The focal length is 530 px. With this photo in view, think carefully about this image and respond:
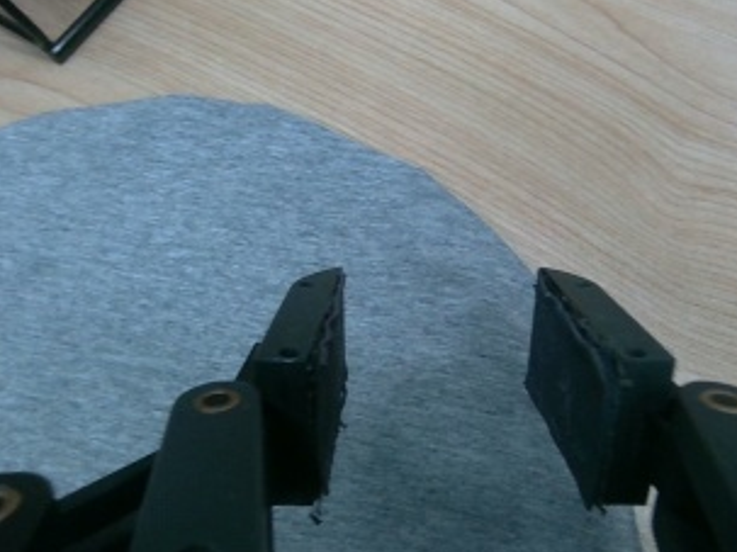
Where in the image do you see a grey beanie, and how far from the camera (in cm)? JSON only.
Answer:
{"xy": [127, 288], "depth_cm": 13.9}

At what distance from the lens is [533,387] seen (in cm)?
11.6

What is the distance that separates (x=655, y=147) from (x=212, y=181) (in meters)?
0.124

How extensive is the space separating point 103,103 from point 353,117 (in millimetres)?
76

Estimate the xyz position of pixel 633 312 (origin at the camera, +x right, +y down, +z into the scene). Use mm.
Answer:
(68, 9, 132)

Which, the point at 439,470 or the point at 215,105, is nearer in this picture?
the point at 439,470

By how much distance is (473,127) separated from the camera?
0.151m

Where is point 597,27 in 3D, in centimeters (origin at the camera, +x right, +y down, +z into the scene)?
(7.0, -7.6, 15.8)

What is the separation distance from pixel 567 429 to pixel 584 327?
0.059 ft

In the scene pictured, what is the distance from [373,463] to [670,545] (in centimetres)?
6.7

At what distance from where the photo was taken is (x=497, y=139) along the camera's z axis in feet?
0.490

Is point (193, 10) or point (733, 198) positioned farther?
point (193, 10)

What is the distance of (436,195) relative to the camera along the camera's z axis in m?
0.136

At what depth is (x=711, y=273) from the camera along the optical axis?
0.438 ft

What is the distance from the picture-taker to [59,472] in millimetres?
127

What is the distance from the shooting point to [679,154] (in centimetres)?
14.4

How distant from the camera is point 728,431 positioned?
2.28 inches

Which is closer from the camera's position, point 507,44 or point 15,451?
point 15,451
